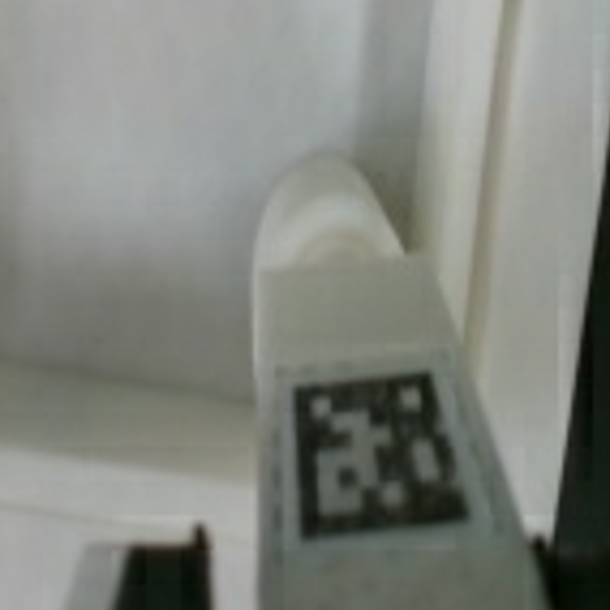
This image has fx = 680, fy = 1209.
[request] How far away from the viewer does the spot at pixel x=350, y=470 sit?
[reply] About 85 mm.
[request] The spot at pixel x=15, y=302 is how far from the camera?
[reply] About 152 mm.
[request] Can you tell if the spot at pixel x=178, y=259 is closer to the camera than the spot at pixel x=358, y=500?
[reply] No.
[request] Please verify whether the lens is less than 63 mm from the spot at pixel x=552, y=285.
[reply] No.
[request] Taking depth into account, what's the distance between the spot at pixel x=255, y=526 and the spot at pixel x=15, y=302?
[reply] About 61 mm.
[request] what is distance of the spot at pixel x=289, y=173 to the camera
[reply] About 152 mm.
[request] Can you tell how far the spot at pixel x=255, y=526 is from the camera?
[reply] About 138 mm.
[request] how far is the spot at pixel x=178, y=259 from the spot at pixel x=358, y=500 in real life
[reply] About 83 mm.
